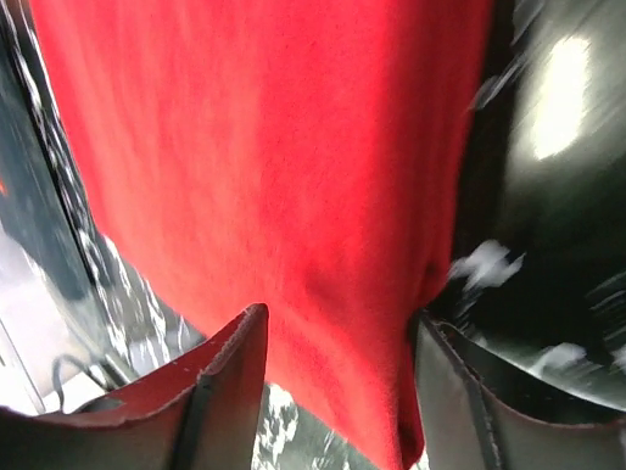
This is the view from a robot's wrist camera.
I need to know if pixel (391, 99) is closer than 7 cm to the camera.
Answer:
no
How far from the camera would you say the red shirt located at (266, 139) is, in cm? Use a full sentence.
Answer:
From where the picture was taken, the red shirt located at (266, 139) is about 15.2 cm away.
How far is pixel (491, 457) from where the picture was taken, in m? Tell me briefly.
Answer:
In camera coordinates, pixel (491, 457) has a depth of 0.070 m.
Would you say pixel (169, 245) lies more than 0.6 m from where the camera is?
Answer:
no
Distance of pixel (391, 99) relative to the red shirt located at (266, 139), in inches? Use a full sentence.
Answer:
Pixel (391, 99) lies at a distance from the red shirt located at (266, 139) of about 2.1 in.
